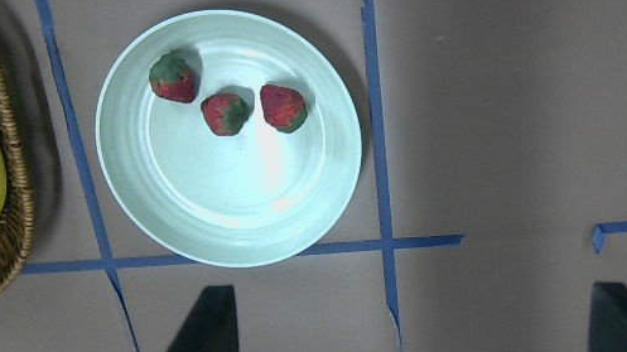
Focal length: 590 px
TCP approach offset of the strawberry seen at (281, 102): 26.6 cm
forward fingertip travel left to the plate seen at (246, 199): 29.9 cm
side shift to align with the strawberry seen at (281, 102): 7.9 cm to the left
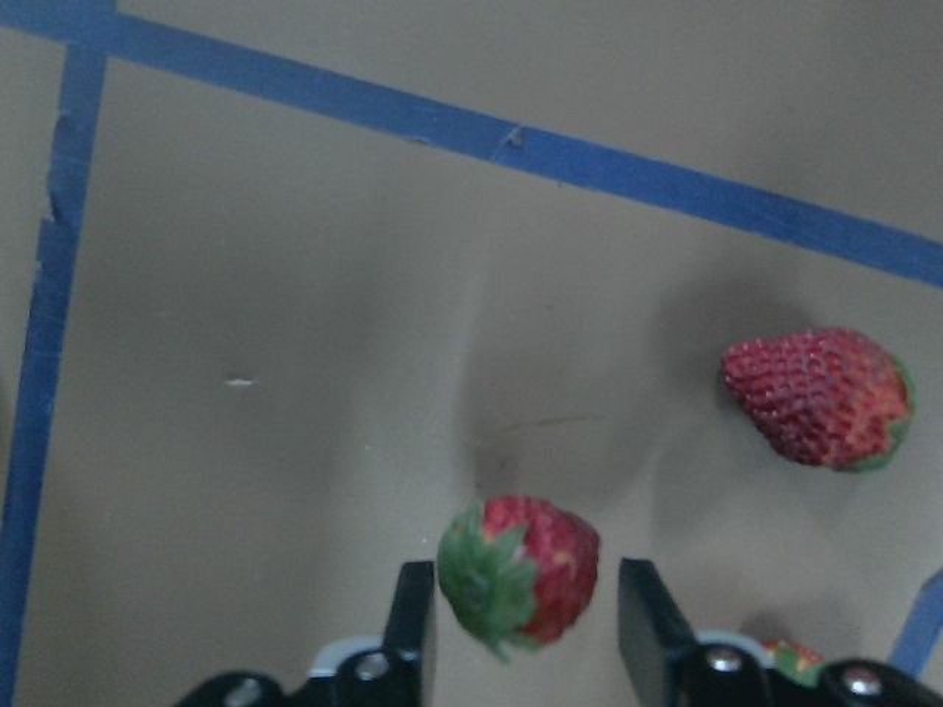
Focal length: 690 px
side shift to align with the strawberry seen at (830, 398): 6.0 cm to the right
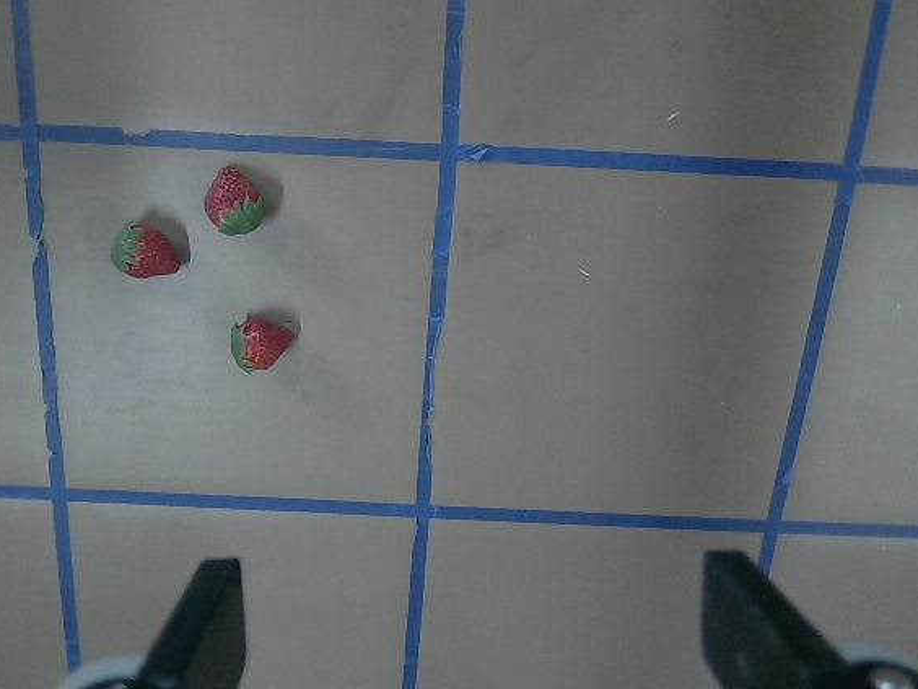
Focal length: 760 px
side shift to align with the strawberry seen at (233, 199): 11.3 cm to the left
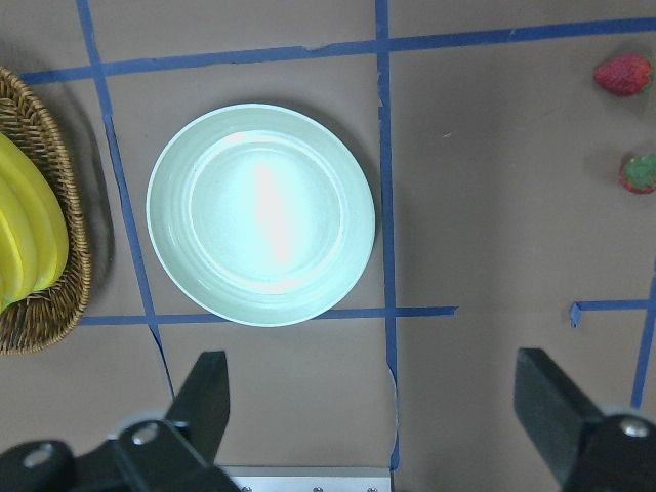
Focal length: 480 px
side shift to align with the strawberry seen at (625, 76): 19.6 cm to the right
